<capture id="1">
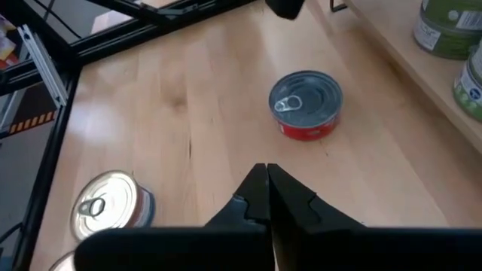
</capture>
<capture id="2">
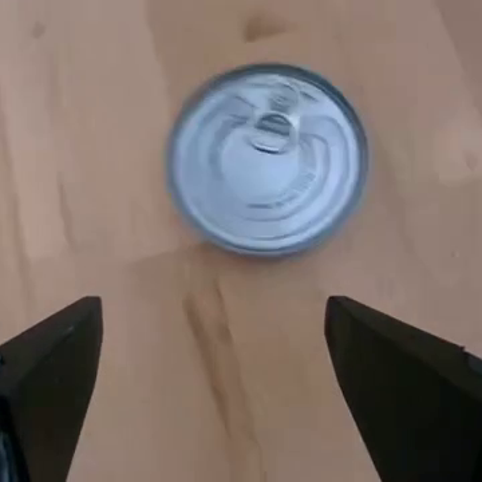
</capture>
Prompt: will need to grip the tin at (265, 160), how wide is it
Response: 8.5 cm.

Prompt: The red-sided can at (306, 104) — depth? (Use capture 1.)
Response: 29.3 cm.

